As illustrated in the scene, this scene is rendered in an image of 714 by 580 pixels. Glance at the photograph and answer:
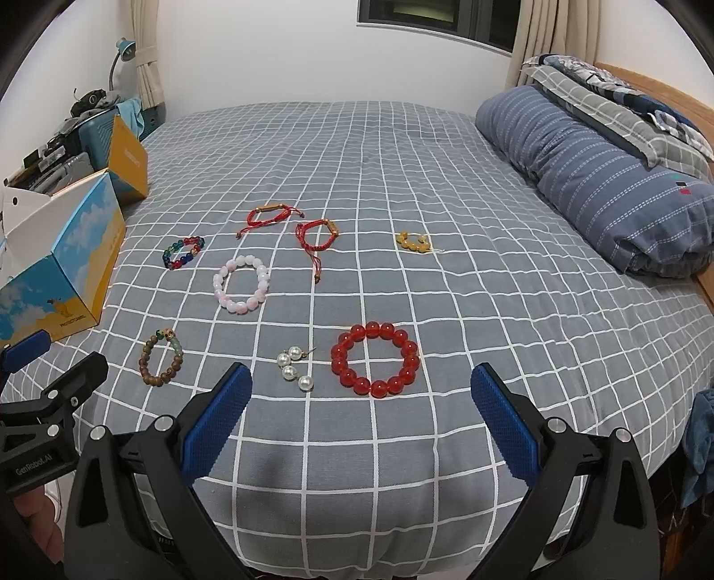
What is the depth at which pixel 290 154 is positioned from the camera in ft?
2.010

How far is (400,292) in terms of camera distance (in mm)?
281

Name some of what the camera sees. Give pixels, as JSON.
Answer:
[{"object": "red bracelet", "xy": [376, 359]}]

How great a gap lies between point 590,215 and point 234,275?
594 mm

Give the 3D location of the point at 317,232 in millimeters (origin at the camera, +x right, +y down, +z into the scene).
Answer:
(-60, -77, 352)

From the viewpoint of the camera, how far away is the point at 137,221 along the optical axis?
0.362 metres

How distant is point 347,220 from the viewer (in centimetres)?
38.0

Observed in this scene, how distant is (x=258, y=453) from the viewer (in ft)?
0.523

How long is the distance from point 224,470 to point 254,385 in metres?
0.075

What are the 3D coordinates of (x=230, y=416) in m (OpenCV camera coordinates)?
(-0.048, 0.046, 0.084)

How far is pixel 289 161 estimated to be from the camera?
57.2 cm

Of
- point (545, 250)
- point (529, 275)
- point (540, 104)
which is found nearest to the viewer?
point (529, 275)

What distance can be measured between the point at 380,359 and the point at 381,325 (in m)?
0.036

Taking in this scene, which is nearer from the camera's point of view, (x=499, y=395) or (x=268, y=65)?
(x=499, y=395)

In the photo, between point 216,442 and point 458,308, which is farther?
point 458,308

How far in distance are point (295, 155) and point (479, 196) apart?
0.438 metres

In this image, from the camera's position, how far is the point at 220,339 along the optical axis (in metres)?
0.226

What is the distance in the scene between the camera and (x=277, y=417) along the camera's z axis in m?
0.182
